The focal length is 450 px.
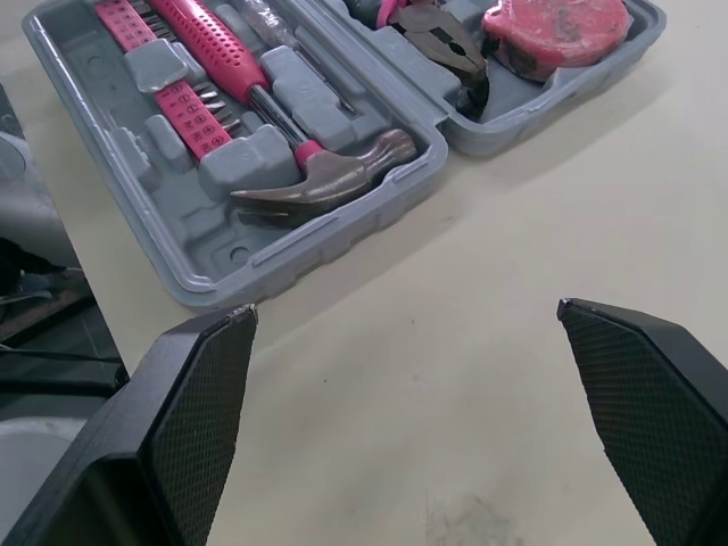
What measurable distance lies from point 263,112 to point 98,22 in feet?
0.389

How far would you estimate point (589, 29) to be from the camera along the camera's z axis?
20.0 centimetres

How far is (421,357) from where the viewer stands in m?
0.160

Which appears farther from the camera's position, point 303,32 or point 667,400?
point 303,32

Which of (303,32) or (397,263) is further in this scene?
(303,32)

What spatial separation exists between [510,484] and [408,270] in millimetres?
82

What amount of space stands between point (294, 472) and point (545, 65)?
0.198 metres

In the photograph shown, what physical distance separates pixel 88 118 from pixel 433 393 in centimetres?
17.9

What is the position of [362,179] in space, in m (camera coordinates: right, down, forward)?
(-0.001, -0.037, 0.174)

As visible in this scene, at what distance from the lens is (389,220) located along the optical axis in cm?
18.1

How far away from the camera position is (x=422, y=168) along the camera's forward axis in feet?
0.566

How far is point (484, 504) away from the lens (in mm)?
139

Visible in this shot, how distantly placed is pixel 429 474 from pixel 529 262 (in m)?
0.089

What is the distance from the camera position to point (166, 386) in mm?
65

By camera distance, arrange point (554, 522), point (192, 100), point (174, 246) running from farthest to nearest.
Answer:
point (192, 100)
point (174, 246)
point (554, 522)

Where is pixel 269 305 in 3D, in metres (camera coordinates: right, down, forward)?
(-0.037, 0.012, 0.171)

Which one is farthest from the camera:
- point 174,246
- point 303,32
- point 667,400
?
point 303,32

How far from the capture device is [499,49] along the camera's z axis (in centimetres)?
21.3

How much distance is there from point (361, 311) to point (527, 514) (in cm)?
8.5

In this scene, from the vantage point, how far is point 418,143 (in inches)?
7.27

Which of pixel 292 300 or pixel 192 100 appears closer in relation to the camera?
pixel 292 300

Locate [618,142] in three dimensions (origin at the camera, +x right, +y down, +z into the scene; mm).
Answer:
(116, -60, 203)

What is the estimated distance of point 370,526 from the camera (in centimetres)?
13.6
